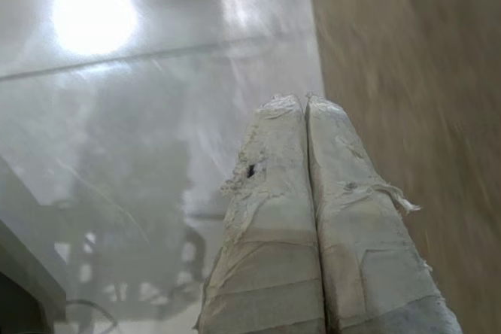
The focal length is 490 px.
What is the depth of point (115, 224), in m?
0.634
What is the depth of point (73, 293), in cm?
63.2
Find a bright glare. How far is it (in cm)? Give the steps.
Location: (93, 11)
Edge pixels: (54, 26), (131, 3)
Span in the image = √((131 - 54)² + (26 - 3)²) = 80 px
Real span ≈ 9.8 cm
Depth = focal length · real span / span in the image = 490 · 9.8 / 80 = 60.0 cm
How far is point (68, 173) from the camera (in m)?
0.614
